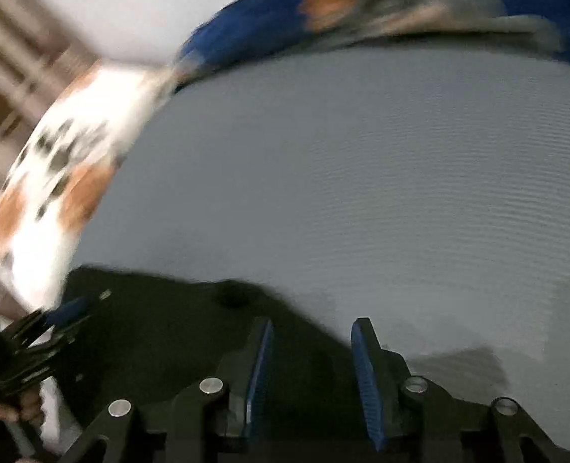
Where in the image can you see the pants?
[171,323]

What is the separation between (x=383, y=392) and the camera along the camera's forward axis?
0.072 metres

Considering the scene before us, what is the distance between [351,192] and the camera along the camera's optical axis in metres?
0.230

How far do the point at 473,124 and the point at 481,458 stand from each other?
227 mm

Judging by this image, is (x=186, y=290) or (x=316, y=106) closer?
(x=186, y=290)

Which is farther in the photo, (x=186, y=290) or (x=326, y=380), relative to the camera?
(x=186, y=290)

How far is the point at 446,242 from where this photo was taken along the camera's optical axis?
0.174 meters

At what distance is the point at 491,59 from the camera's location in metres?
0.217

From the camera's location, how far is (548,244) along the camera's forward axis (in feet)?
0.444

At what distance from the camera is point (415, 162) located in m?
0.213

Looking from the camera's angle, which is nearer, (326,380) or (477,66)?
(326,380)

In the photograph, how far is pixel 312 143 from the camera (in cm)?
28.2

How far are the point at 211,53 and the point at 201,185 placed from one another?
279 mm

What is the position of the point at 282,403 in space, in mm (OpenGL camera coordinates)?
(-3, -101, -166)

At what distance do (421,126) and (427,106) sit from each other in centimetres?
2.5

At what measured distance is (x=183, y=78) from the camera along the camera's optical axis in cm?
55.6

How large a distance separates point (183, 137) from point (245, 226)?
25.5 centimetres

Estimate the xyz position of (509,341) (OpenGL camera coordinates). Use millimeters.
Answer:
(117, -57, -126)
